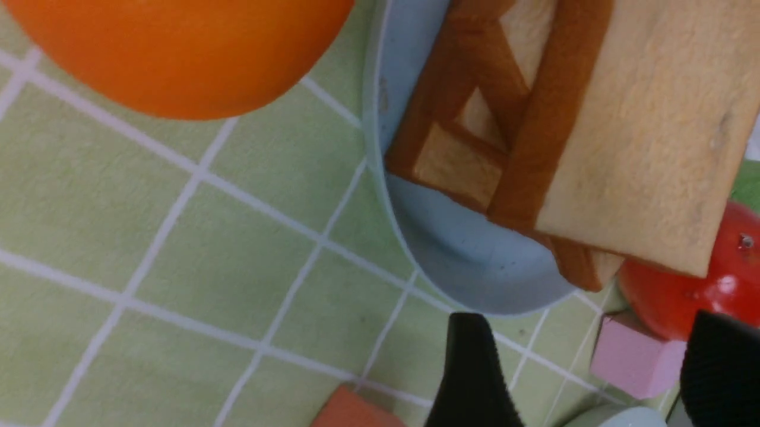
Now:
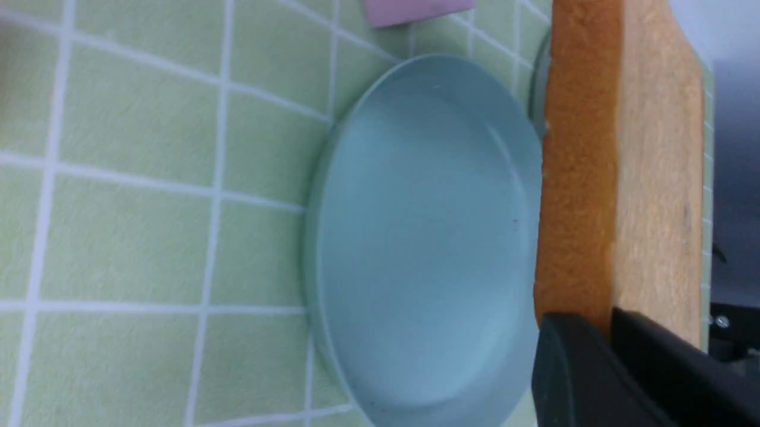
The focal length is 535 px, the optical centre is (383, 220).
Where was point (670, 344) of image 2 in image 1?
on the gripper
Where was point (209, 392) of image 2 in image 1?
out of view
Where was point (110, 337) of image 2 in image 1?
out of view
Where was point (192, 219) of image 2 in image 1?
out of view
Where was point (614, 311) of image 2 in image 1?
on the gripper
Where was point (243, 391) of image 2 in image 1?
out of view
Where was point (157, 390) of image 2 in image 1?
out of view
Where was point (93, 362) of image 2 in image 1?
out of view
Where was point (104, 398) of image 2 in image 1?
out of view
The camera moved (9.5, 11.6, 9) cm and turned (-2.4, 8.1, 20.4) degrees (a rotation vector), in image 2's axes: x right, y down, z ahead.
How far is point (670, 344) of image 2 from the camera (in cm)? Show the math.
In image 1: it moves with the camera, so can't triangulate
Depth by eye ≈ 9.6 cm
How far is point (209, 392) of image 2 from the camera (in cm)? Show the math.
In image 1: out of view, so can't triangulate
Depth by eye ≈ 18.1 cm
